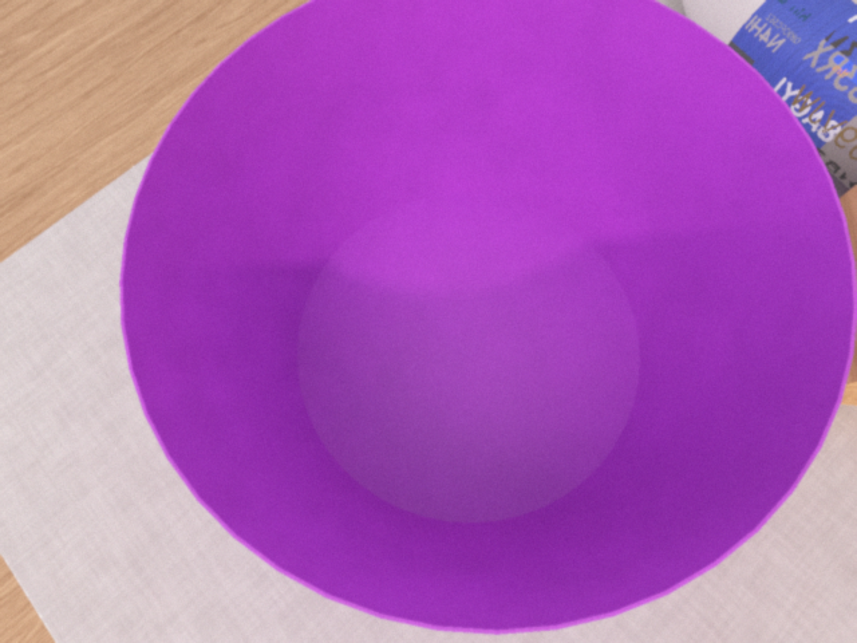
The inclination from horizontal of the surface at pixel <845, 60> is 31 degrees.
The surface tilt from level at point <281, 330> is 67 degrees.
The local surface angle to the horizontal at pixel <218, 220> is 85 degrees.
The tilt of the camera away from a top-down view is 19 degrees.
